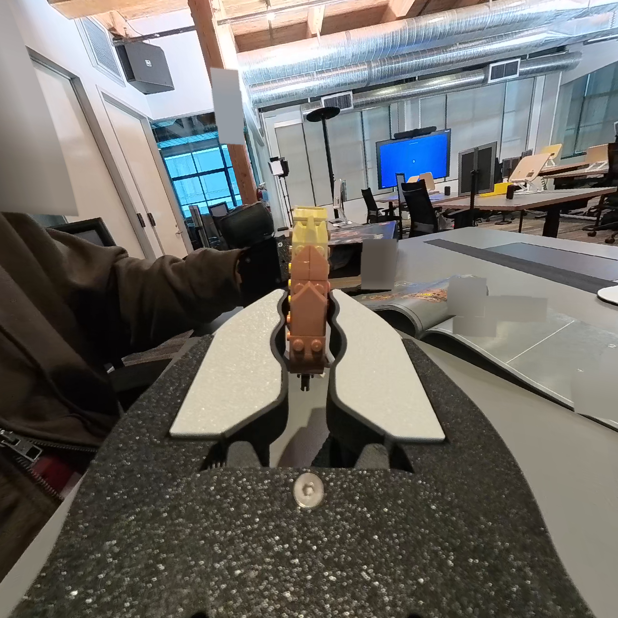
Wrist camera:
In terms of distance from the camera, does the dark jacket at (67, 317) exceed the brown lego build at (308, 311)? yes
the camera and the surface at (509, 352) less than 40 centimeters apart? yes
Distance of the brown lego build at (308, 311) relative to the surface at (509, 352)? 23 centimeters
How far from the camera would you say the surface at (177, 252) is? 374 centimeters
